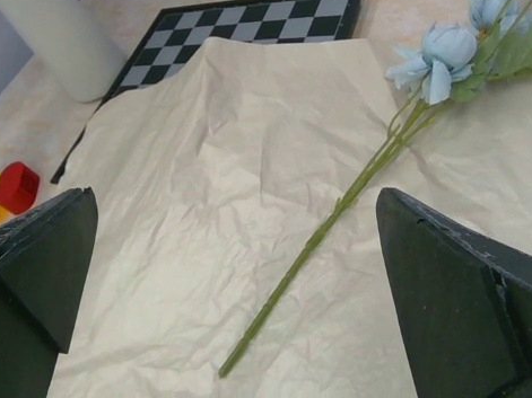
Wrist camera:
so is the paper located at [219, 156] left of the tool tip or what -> yes
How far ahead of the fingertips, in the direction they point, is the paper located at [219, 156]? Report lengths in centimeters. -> ~20.4 cm
